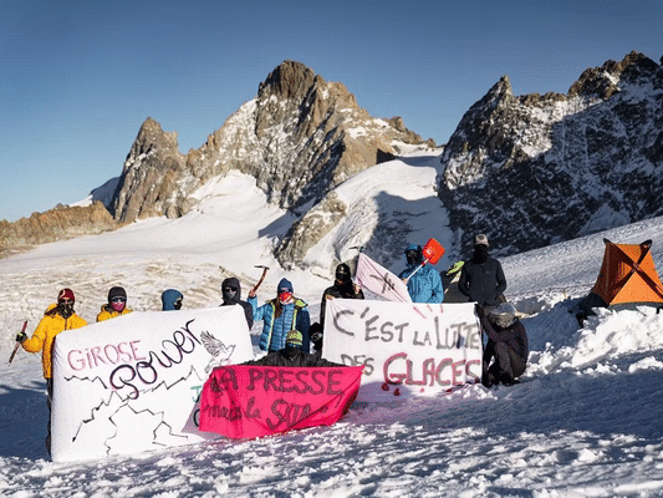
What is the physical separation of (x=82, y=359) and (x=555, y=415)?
551 cm

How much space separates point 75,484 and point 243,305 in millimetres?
3339

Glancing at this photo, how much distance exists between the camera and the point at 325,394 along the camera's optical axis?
6368 mm

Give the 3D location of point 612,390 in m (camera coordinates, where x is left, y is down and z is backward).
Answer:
(-3.27, 1.64, -5.88)

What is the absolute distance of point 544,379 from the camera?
6.89 meters

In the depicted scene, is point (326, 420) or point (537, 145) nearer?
point (326, 420)

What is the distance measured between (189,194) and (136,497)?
76.5m

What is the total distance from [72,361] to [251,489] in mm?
3320

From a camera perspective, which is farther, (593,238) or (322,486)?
(593,238)

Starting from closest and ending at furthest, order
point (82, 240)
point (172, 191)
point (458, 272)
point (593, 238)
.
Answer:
point (458, 272)
point (593, 238)
point (82, 240)
point (172, 191)

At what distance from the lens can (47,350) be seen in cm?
685

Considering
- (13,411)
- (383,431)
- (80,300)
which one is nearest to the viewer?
(383,431)

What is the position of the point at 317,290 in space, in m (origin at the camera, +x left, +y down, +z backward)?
(1.23, 3.78, -46.65)

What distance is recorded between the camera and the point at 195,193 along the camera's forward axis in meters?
77.9

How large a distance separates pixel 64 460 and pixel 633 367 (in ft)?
23.2

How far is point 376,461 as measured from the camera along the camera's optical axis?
456 centimetres

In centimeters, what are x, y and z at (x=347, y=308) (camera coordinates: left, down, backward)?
(-25, 90, -783)

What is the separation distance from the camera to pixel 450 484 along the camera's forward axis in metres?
3.71

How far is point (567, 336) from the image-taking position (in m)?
9.56

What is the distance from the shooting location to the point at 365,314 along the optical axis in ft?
25.6

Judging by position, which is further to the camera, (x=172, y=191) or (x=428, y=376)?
(x=172, y=191)

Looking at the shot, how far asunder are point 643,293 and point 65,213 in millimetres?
69688

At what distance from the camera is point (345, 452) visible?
5.01 meters
